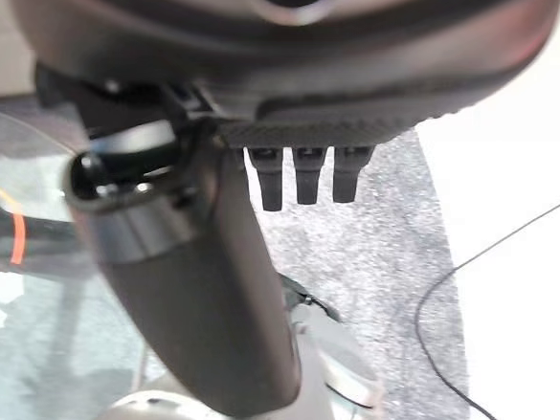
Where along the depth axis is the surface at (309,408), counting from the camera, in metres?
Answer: About 0.15 metres
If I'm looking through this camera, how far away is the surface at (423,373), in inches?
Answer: About 20 inches
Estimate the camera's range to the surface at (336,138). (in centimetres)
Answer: About 7 centimetres
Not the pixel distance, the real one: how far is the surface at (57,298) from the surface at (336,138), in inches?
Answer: About 27 inches
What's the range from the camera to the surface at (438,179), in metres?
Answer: About 0.61 metres
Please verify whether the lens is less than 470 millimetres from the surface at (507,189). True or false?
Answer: False
